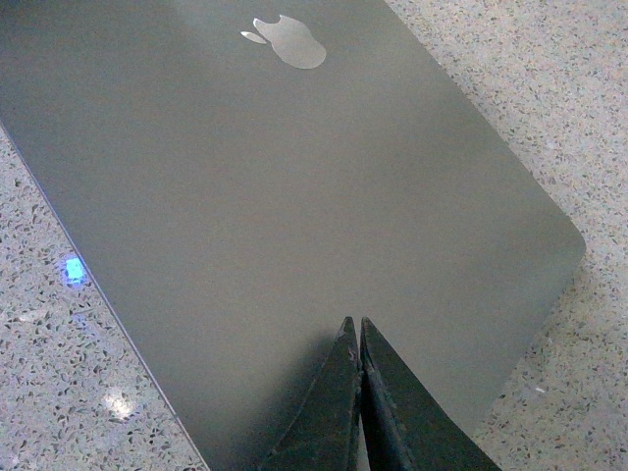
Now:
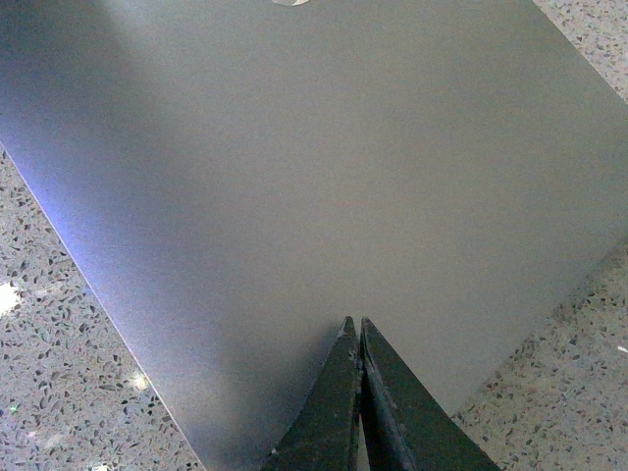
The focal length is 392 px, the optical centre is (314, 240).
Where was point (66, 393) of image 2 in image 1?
[80, 426]
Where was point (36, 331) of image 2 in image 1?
[57, 372]
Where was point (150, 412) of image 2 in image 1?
[151, 442]
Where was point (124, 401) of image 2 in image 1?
[129, 432]
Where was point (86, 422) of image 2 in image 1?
[97, 450]
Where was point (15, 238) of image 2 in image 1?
[41, 293]
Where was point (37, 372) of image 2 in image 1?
[57, 407]
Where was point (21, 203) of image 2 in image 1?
[47, 263]
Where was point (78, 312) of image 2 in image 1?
[93, 356]
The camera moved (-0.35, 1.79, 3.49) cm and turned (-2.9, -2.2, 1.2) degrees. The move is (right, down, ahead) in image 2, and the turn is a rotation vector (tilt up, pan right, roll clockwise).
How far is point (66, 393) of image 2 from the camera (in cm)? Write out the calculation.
Match in image 1: (80, 426)
Lens distortion: small
With the camera's turn undone = (80, 426) rotated by (2.9, 2.2, -1.2) degrees = (108, 403)
Shift in x = 108 - 66 = 42 px
Pixels from centre = 108 - 314 = -206 px
Depth = (focal length × move right - pixels from centre × move ahead) / shift = (392 × (-0.35) - (-206) × 3.49) / 42 = (-137.2 - (-718.94)) / 42 = 581.74 / 42 = 13.9 cm
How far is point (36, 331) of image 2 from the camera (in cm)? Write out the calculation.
Match in image 1: (57, 372)
Lens distortion: small
With the camera's turn undone = (57, 372) rotated by (2.9, 2.2, -1.2) degrees = (84, 352)
Shift in x = 84 - 36 = 48 px
Pixels from centre = 84 - 314 = -230 px
Depth = (focal length × move right - pixels from centre × move ahead) / shift = (392 × (-0.35) - (-230) × 3.49) / 48 = (-137.2 - (-802.7)) / 48 = 665.5 / 48 = 13.9 cm
